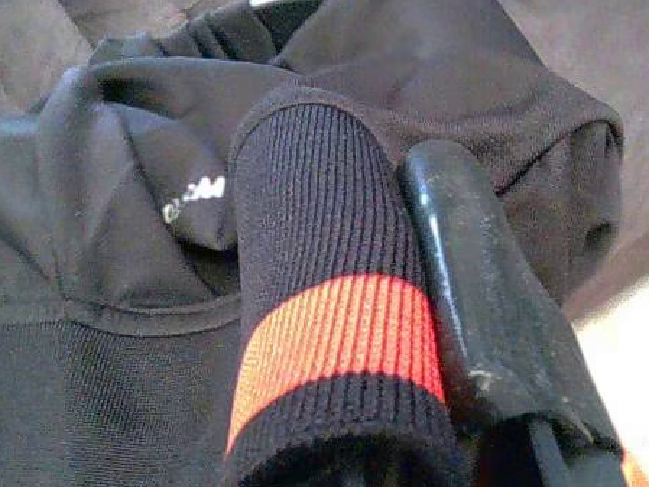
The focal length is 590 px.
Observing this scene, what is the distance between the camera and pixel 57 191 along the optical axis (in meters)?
0.18

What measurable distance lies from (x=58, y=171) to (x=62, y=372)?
62 millimetres

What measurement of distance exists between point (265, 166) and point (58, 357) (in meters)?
0.12

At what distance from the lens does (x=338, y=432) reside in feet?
0.21

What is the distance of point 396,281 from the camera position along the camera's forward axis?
0.199 ft

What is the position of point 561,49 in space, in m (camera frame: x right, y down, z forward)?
(0.247, -0.202, 0.589)

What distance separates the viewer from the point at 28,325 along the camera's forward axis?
178 mm

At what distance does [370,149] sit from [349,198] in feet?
0.05

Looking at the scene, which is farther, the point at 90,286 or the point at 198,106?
the point at 198,106

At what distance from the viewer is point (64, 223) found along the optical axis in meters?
0.18

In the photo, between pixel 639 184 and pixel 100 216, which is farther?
pixel 639 184

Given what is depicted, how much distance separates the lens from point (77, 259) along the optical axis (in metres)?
0.18

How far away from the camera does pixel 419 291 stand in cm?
6.1

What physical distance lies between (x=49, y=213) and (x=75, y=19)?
832mm

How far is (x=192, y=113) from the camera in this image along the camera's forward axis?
22.9 cm

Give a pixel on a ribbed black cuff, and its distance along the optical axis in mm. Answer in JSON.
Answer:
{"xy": [328, 327], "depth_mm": 59}

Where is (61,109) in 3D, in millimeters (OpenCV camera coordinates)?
(-90, -47, 207)

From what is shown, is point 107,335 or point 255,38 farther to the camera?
point 255,38
